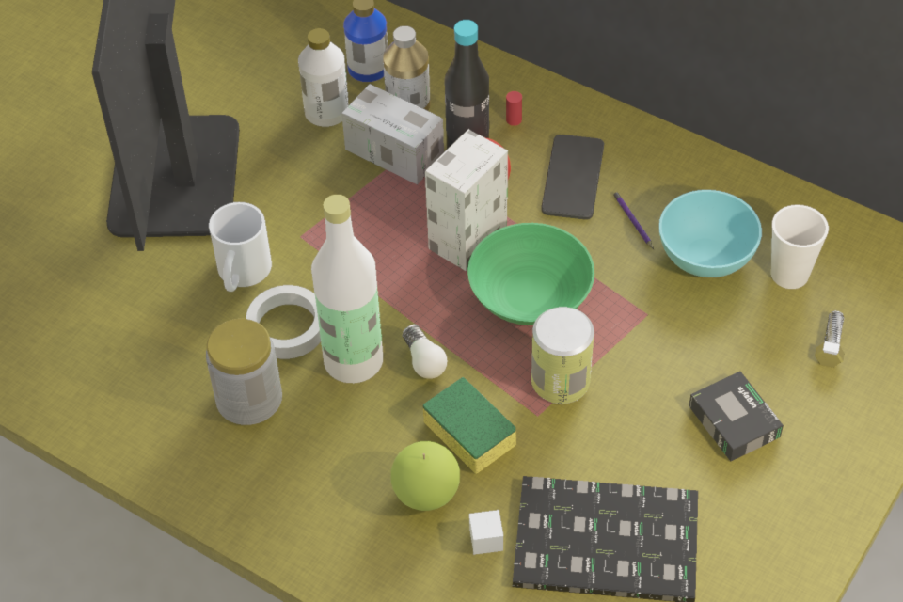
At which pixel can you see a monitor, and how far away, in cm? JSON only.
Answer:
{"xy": [133, 125], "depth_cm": 208.1}

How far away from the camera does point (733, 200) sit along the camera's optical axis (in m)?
2.288

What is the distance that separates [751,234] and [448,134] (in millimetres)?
437

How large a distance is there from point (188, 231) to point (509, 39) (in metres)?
0.697

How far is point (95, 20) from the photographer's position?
8.523ft

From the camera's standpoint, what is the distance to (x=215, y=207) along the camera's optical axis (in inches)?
92.59

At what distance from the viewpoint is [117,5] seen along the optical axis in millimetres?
1999

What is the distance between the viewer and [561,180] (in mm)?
2372

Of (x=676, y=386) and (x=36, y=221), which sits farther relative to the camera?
(x=36, y=221)

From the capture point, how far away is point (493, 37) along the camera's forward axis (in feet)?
9.085

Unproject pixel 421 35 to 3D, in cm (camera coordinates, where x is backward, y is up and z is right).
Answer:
(-256.4, 39.5, -4.4)

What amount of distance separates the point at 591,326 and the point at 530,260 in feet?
0.725

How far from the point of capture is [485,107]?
2333 mm

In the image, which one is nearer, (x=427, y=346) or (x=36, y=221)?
(x=427, y=346)

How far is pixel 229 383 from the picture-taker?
2069 millimetres

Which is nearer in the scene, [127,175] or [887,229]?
[127,175]

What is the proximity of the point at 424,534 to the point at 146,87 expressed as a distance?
0.664 metres

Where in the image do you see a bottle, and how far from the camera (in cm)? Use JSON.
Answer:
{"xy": [407, 69], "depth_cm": 238.1}

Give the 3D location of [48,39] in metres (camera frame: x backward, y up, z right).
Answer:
(-2.574, 0.390, -0.602)
